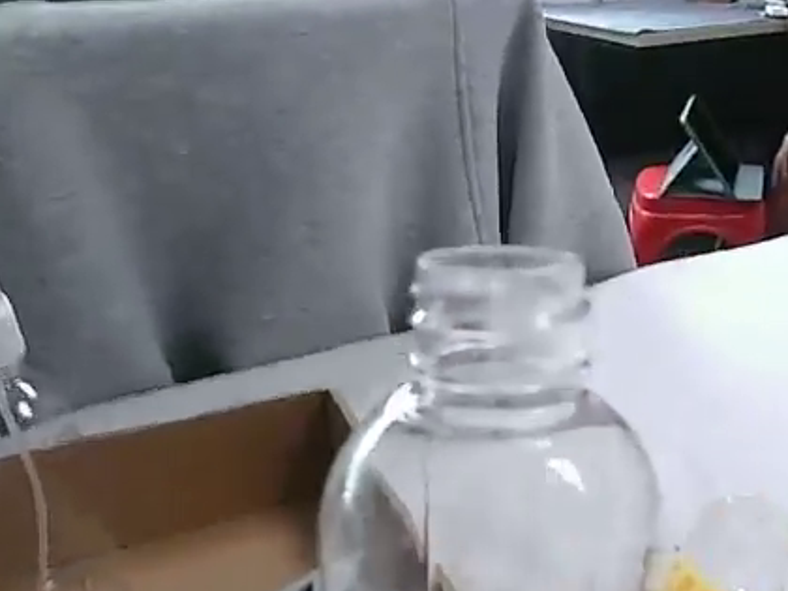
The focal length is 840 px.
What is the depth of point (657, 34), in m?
1.691
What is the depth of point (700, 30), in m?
1.699
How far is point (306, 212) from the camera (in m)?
0.437
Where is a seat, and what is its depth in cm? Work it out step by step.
Position in the image: (233, 167)
Opposite edges: (149, 0), (246, 367)
Span in the image = √((246 − 149)² + (367 − 0)²) = 380 px
Actual span ≈ 19.2 cm
Distance from the camera = focal length × actual span ÷ span in the image = 840 × 19.2 ÷ 380 = 42.4 cm
